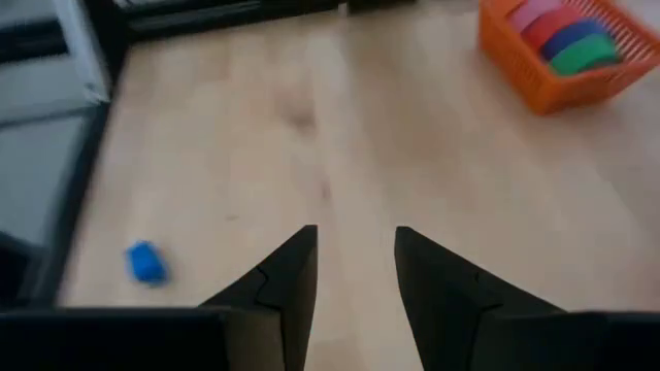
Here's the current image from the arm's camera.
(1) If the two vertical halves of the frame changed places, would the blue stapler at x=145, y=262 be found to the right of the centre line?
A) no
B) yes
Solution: B)
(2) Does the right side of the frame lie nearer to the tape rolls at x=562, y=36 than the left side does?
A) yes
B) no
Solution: A)
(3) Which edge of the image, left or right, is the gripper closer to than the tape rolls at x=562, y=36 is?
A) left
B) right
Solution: A)
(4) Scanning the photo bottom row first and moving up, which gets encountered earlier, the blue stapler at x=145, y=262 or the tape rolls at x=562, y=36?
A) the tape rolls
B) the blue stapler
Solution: B)
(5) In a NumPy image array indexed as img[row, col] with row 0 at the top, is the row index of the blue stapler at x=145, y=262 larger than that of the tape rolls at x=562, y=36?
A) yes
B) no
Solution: A)
